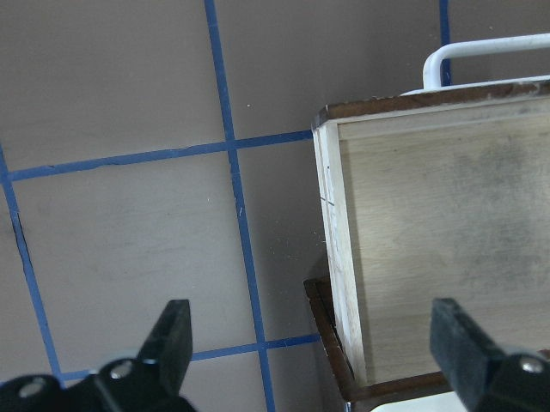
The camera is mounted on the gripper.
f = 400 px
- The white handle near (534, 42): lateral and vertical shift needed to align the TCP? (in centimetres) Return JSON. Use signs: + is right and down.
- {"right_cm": 16.6, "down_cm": -12.6}
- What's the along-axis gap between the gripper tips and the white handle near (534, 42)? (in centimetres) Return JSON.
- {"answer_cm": 16.0}
